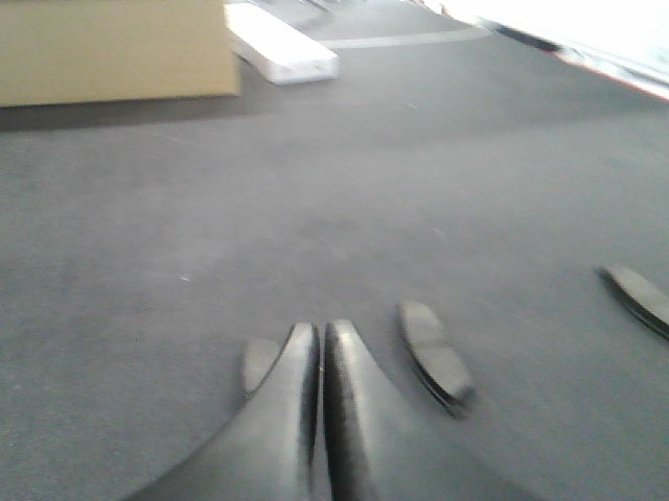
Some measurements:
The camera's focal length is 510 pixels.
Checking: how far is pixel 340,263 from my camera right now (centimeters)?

It's 52.2 cm away.

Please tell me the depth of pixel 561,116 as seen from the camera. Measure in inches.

It's about 35.0 in away.

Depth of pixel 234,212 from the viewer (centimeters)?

60.8 cm, roughly.

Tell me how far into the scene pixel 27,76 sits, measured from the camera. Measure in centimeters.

About 87.4 cm from the camera.

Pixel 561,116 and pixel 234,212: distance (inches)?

23.9 in

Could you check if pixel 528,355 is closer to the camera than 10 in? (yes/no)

no

